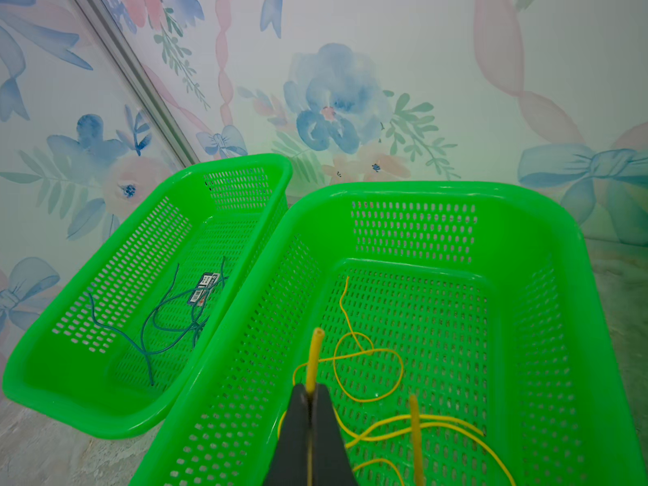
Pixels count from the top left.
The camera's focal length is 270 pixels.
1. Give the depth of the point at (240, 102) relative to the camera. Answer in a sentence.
It's about 451 millimeters away.
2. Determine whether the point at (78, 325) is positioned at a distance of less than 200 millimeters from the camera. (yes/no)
no
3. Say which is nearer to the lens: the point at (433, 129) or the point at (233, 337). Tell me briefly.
Should be the point at (233, 337).
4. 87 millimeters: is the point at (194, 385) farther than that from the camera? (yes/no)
yes
